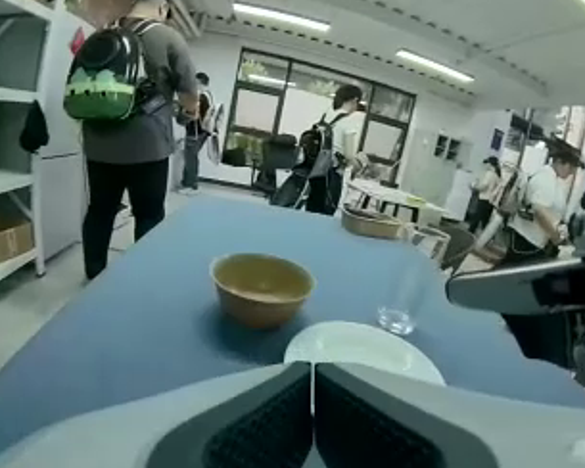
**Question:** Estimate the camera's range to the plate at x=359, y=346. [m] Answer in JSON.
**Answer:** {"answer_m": 0.29}

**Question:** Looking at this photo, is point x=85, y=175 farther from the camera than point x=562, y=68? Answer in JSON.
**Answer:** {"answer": false}

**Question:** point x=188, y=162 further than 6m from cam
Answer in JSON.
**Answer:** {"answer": false}

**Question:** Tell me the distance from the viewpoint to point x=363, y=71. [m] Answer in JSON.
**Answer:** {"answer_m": 4.72}

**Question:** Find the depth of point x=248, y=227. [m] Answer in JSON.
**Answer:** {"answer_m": 0.63}

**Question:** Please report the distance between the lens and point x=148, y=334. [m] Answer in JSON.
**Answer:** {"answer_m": 0.25}

